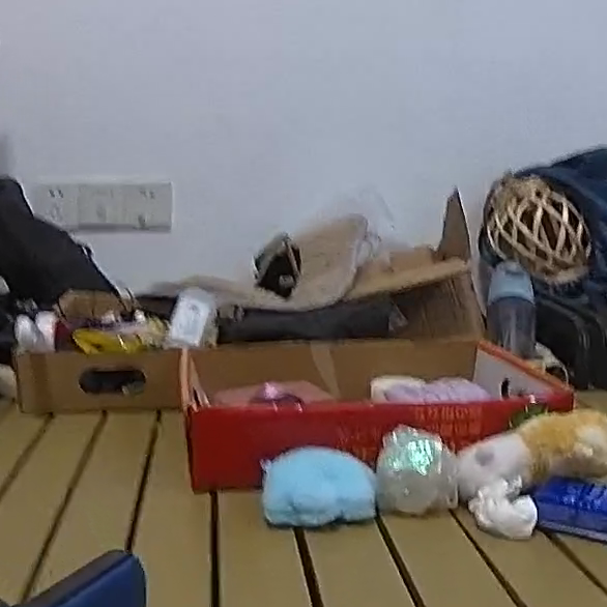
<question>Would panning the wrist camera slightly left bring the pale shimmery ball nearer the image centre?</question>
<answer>No.</answer>
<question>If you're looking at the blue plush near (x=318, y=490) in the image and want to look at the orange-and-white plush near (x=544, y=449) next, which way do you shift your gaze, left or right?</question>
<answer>Right.</answer>
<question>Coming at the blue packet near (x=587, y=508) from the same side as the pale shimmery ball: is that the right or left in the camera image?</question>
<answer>Left.</answer>
